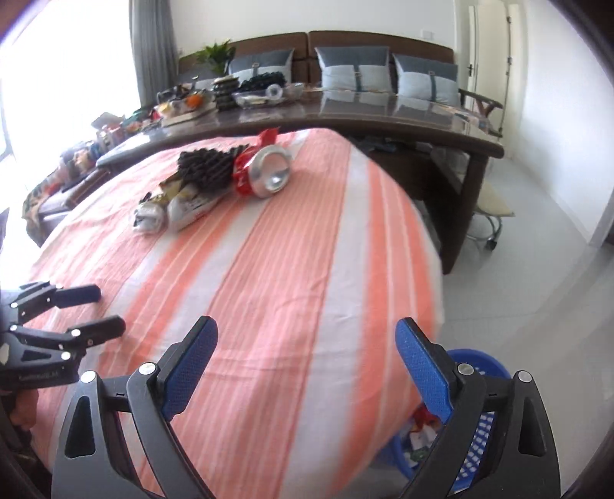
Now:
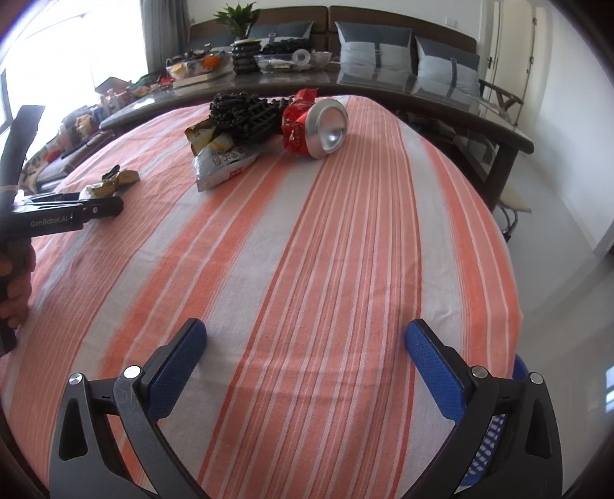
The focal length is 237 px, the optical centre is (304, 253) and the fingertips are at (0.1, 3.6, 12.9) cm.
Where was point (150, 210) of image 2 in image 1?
[138, 248]
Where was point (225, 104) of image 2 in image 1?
[186, 161]
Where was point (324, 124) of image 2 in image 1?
[267, 168]
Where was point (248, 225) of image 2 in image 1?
[203, 258]
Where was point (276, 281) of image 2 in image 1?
[217, 297]
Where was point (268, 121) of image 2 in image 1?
[223, 170]
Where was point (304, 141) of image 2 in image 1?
[250, 186]
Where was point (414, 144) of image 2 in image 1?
[358, 171]
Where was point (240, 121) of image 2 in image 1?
[199, 174]
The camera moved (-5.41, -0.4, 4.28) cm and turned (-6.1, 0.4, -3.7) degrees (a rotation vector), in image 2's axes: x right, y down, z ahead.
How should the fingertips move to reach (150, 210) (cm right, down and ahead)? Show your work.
Match in image 1: (138, 248)
Lens distortion: too large to triangulate
Depth by eye ≈ 17.2 cm
Right of the camera ≈ -13.4 cm
Down from the camera ≈ -3.7 cm
Offset = (right, down, depth) − fingertips = (-13.4, -3.7, 17.2) − (0.1, 3.6, 12.9) = (-13.5, -7.3, 4.3) cm
Would the fingertips close on that exact spot? no
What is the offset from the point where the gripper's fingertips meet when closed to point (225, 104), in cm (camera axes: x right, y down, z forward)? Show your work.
Match in image 1: (186, 161)
Lens distortion: too large to triangulate
Depth by eye ≈ 16.7 cm
Right of the camera ≈ -6.9 cm
Down from the camera ≈ -12.8 cm
Offset = (right, down, depth) − fingertips = (-6.9, -12.8, 16.7) − (0.1, 3.6, 12.9) = (-7.0, -16.4, 3.8) cm
Would the fingertips close on that exact spot? no
